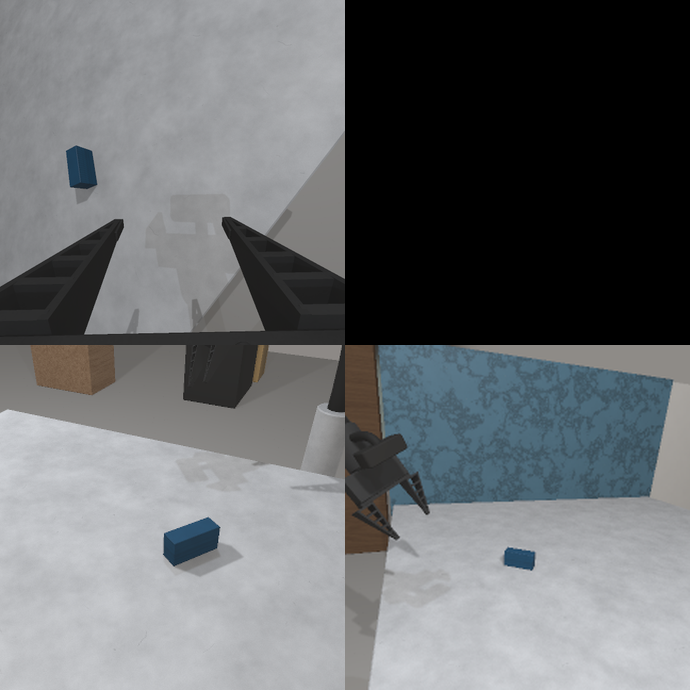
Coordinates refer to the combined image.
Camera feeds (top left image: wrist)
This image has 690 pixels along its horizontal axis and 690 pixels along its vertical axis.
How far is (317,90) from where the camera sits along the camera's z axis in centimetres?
23.0

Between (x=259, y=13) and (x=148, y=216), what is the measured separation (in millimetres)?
350

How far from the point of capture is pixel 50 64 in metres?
0.472

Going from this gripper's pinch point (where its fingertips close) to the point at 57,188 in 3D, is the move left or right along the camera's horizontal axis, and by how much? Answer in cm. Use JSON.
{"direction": "left", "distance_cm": 24.1}

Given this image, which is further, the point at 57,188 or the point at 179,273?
the point at 57,188

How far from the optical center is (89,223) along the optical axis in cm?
33.7

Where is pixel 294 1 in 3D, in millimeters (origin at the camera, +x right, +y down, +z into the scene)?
(170, -239, 259)

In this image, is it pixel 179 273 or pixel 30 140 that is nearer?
pixel 179 273

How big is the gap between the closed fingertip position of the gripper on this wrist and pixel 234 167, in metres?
0.161

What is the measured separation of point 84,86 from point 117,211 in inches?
11.35

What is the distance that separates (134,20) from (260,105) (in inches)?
12.65

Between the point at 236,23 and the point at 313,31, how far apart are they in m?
0.108

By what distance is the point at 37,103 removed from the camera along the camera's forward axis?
0.466 metres

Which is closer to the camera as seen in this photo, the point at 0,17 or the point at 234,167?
the point at 234,167

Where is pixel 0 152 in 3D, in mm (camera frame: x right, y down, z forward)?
(-459, -54, 496)

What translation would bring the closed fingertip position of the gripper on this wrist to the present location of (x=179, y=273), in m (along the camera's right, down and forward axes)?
(0.011, 0.109, 0.136)

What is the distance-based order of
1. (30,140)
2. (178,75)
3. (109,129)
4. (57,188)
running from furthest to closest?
1. (30,140)
2. (57,188)
3. (109,129)
4. (178,75)

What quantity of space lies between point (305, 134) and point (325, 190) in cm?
74.8

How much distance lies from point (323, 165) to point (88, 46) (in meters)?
0.959

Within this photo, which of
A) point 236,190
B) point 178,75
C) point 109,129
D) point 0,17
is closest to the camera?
point 236,190

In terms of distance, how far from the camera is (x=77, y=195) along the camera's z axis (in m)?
0.360

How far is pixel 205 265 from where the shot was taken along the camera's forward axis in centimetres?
24.8

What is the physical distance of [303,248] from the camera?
0.781 m

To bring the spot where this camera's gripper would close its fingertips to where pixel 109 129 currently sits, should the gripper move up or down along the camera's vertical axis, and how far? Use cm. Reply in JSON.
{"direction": "up", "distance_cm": 11.5}

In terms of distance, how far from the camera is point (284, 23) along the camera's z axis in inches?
10.21

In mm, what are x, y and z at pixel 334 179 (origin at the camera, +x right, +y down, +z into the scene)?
(681, 32, 778)

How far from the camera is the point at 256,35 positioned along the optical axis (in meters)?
0.273
